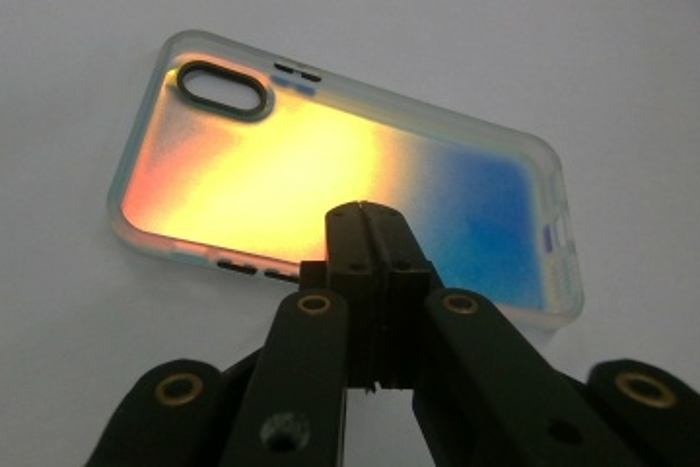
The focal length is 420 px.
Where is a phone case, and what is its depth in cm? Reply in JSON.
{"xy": [232, 179], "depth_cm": 13.3}
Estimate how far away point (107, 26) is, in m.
0.142
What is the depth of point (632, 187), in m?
0.182
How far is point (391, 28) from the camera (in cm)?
18.0
